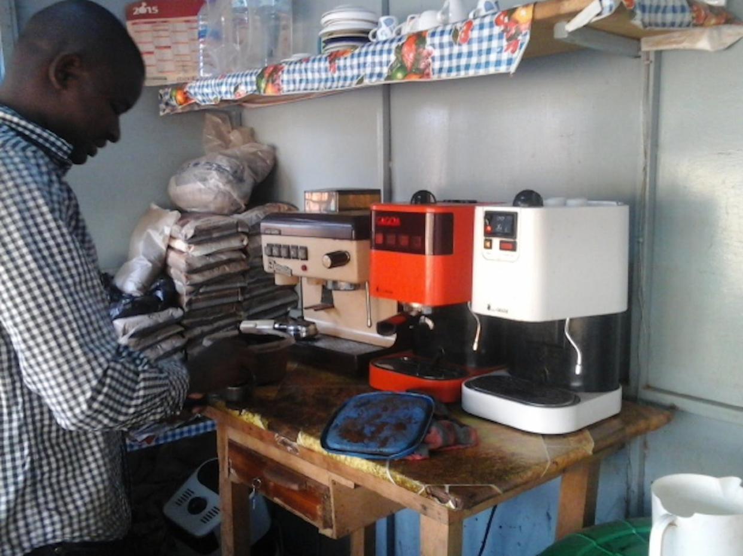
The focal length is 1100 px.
Of the drip tray at x=522, y=391 and the plastic bag at x=221, y=170, which one is farther from the camera?
That's the plastic bag.
Looking at the picture, what's the actual width of the stacked bags pile at x=205, y=250?
Looks like 1.2 ft.
Could you tell me how far apart the stacked bags pile at x=205, y=250 and the blue tray at x=380, y=424 really are?
About 2.7 ft.
From this photo, how wide is the plastic bag at x=221, y=170?
About 0.7 ft, judging by the image.
